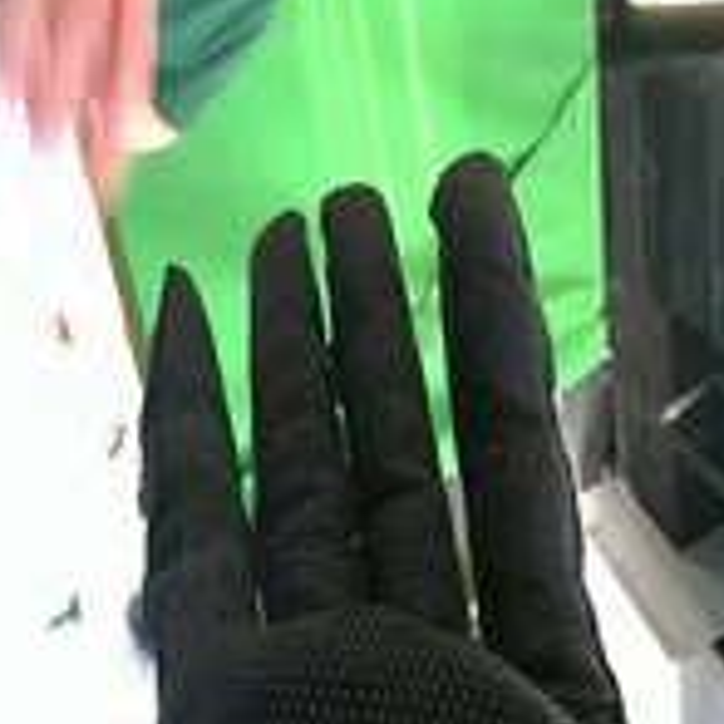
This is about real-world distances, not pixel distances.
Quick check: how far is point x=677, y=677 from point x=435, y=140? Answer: About 2.06 m
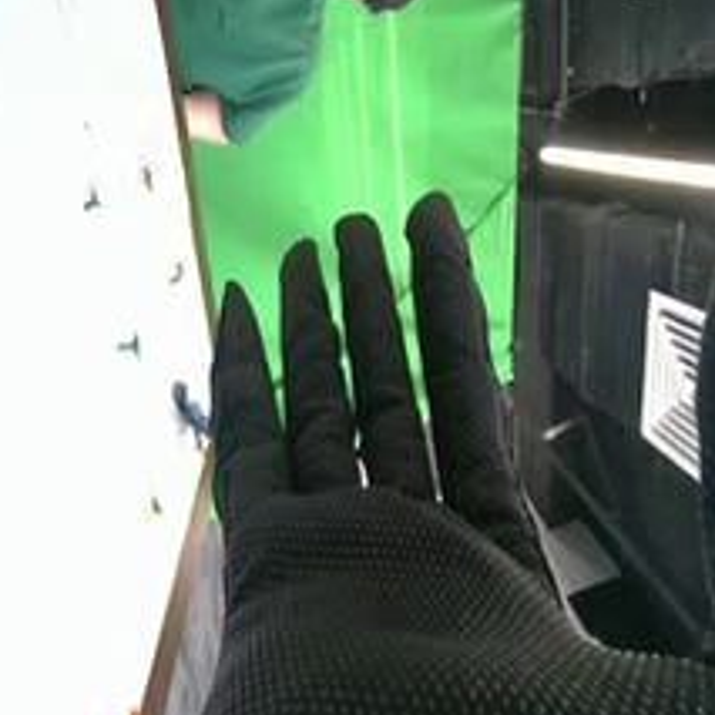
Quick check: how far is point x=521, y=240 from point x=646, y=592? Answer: About 1.58 m
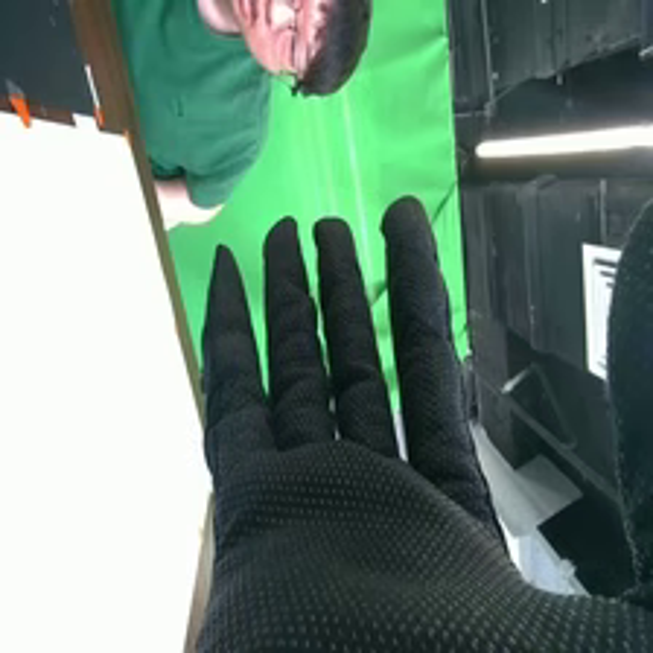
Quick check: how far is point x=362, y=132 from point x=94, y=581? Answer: About 1.43 m
